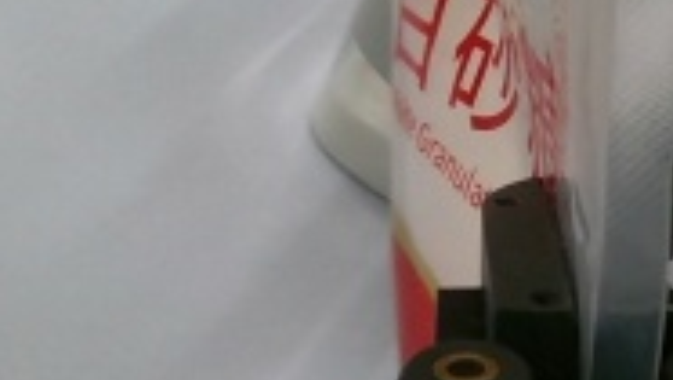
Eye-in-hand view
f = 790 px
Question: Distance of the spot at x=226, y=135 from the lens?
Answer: About 32.4 cm.

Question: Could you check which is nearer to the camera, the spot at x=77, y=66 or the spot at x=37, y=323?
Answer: The spot at x=37, y=323.

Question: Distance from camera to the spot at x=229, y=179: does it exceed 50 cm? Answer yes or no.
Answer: No.

